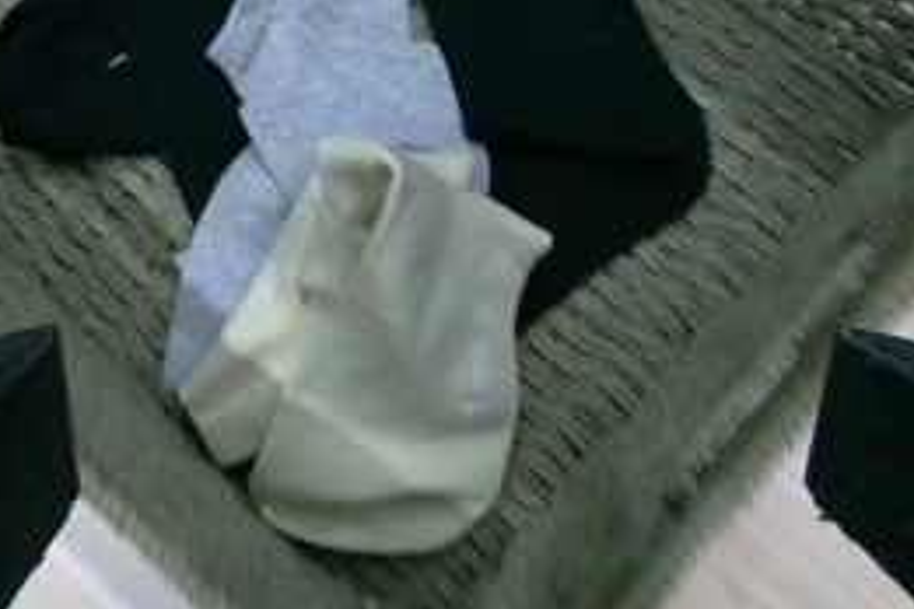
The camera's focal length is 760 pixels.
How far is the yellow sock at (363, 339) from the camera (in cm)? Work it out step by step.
True size ≈ 9.4 cm
Edge pixels: (255, 277), (513, 426)
Size in the image = √((513 − 255)² + (426 − 277)²) = 298 px
Depth = focal length × true size ÷ size in the image = 760 × 9.4 ÷ 298 = 24.0 cm
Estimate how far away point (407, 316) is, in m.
0.229
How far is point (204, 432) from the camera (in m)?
0.235
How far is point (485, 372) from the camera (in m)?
0.237
